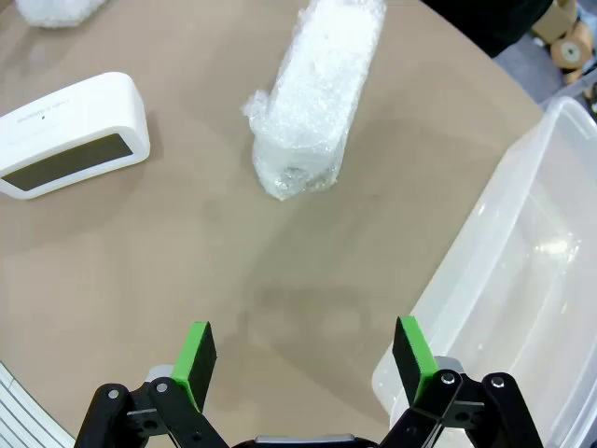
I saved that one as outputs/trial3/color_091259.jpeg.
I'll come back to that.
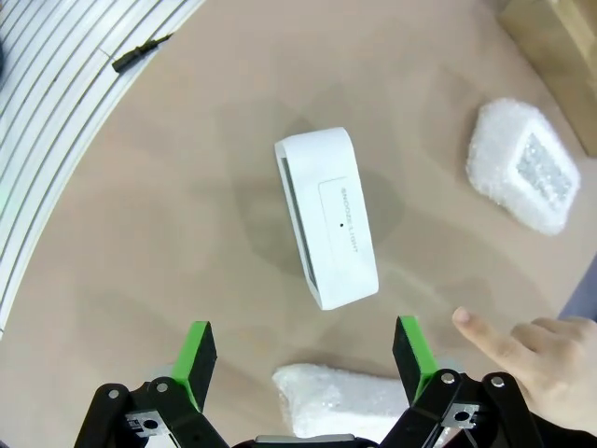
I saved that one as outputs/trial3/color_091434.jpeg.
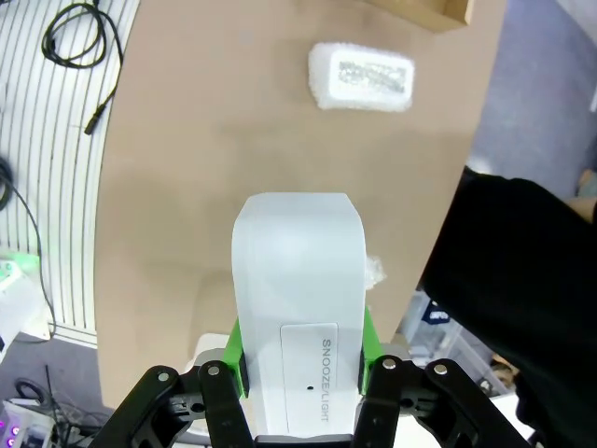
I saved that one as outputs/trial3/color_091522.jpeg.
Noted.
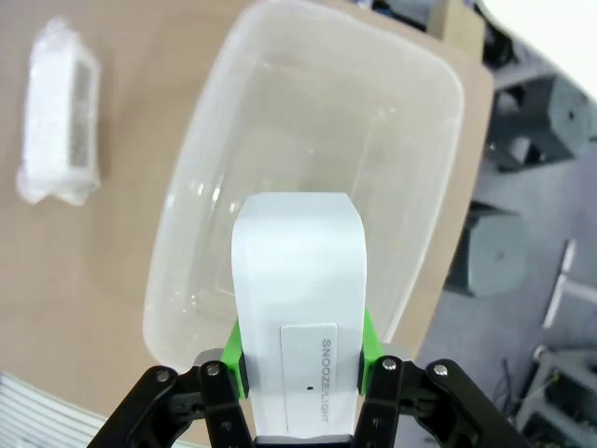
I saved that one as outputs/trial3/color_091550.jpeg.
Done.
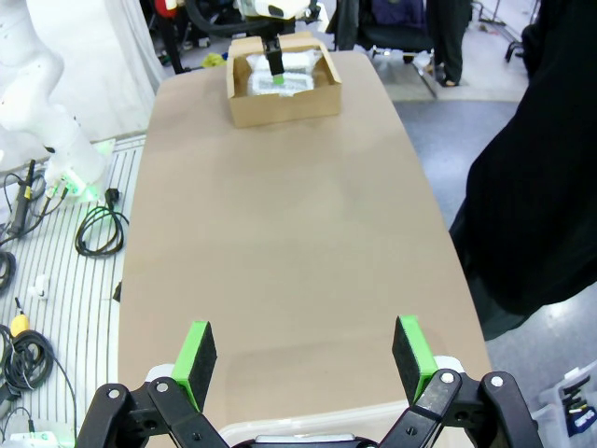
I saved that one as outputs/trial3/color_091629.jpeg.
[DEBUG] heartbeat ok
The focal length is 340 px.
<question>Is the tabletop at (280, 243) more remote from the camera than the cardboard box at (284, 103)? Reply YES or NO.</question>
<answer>NO</answer>
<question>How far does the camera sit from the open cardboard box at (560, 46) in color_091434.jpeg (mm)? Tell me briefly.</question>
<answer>Around 244 mm.</answer>
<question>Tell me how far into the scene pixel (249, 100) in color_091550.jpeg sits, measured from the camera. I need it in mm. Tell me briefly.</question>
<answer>I'd estimate 340 mm.</answer>
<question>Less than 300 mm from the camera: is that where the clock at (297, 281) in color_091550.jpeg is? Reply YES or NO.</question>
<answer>YES</answer>
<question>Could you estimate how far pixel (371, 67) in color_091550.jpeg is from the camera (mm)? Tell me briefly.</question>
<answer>Around 292 mm.</answer>
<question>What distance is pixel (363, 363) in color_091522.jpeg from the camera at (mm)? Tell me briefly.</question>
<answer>It's about 132 mm away.</answer>
